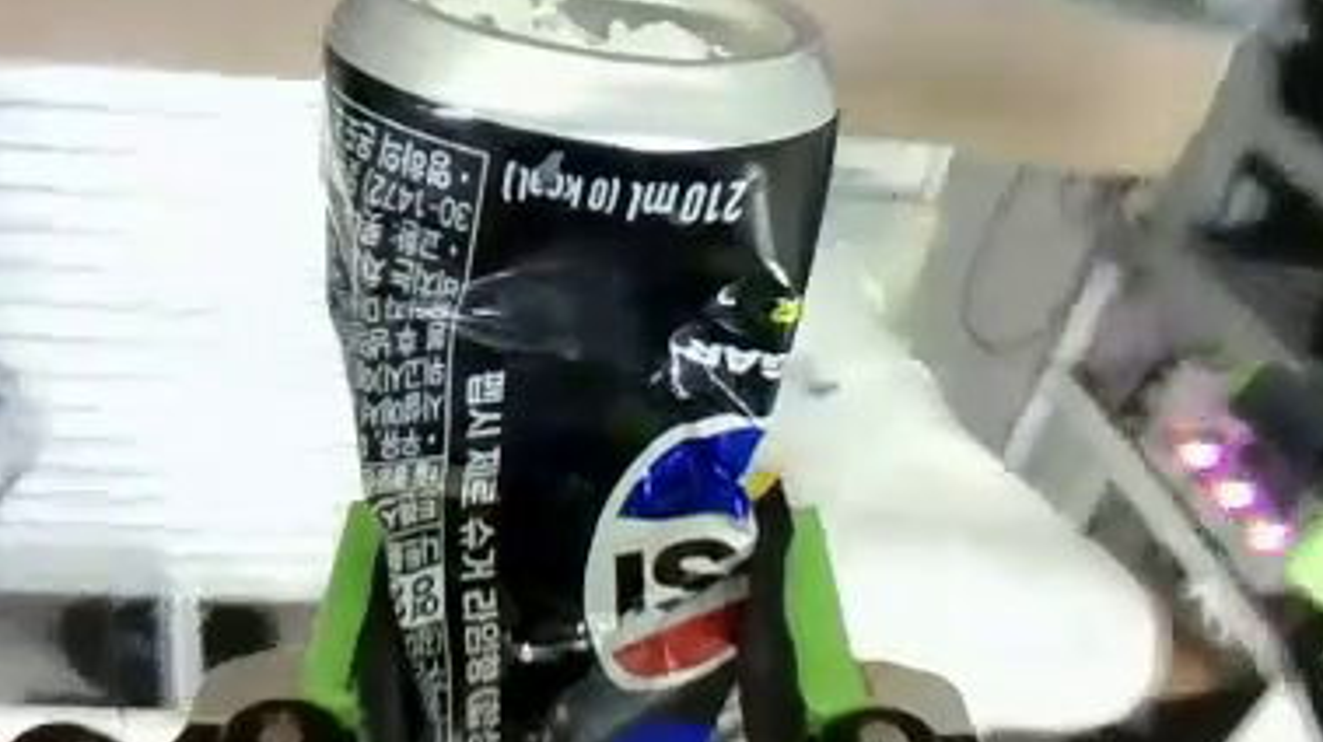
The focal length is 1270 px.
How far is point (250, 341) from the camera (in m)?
0.877
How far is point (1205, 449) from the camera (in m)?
2.288
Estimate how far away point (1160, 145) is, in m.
0.767
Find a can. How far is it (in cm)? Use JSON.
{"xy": [575, 145], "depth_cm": 10.4}
